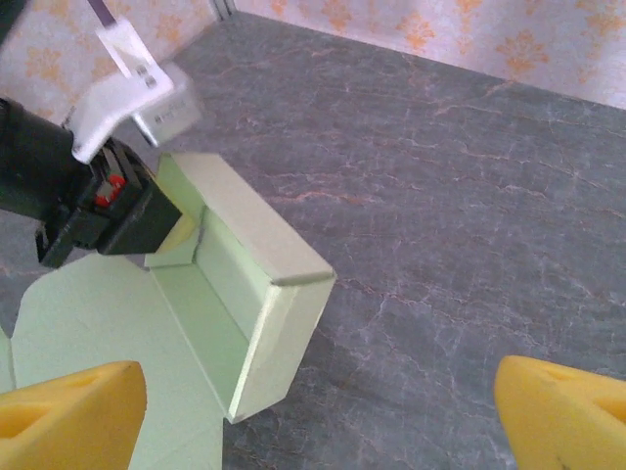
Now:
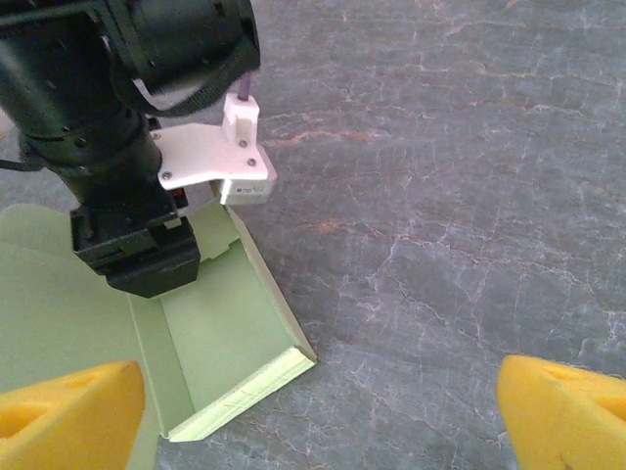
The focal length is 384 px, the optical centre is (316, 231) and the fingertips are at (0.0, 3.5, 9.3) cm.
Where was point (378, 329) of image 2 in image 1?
[367, 377]
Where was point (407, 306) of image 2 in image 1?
[393, 358]
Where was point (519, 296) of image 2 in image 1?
[488, 354]
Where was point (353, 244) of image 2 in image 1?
[348, 299]
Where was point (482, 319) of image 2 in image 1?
[456, 373]
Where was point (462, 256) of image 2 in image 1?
[441, 315]
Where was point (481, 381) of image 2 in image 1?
[454, 427]
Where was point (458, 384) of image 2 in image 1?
[434, 429]
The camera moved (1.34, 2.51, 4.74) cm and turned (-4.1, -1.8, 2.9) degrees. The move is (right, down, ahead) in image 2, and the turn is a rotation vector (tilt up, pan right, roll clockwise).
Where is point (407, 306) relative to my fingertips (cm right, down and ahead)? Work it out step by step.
In image 1: (393, 358)
Lens distortion: small
Corrected for the turn = (393, 358) rotated by (4.1, 1.8, -2.9) degrees = (409, 325)
Disparity in y = 325 - 306 = 19 px
Pixels from centre = 325 - 231 = 94 px
Depth = (focal length * move down - pixels from centre * move ahead) / disparity = (384 * 2.51 - 94 * 4.74) / 19 = (963.84 - 445.56) / 19 = 518.28 / 19 = 27.3 cm
Right of the camera = (x - centre x) * depth / focal length = (407 - 316) * 27.3 / 384 = 6.5 cm
Down from the camera = (y - centre y) * depth / focal length = (306 - 231) * 27.3 / 384 = 5.3 cm
Offset = (right, down, depth) - fingertips = (6.5, 5.3, 27.3) - (0.0, 3.5, 9.3) = (6.5, 1.8, 18.0) cm
Would closing now pinch that exact spot? no
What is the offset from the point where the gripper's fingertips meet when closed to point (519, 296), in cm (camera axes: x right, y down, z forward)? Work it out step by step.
In image 1: (488, 354)
Lens distortion: small
Corrected for the turn = (488, 354) rotated by (4.1, 1.8, -2.9) degrees = (505, 317)
Disparity in y = 317 - 296 = 21 px
Pixels from centre = 317 - 231 = 86 px
Depth = (focal length * move down - pixels from centre * move ahead) / disparity = (384 * 2.51 - 86 * 4.74) / 21 = (963.84 - 407.64) / 21 = 556.2 / 21 = 26.5 cm
Right of the camera: about 14.2 cm
Down from the camera: about 4.5 cm
Offset = (right, down, depth) - fingertips = (14.2, 4.5, 26.5) - (0.0, 3.5, 9.3) = (14.2, 1.0, 17.2) cm
Would closing now pinch that exact spot? no
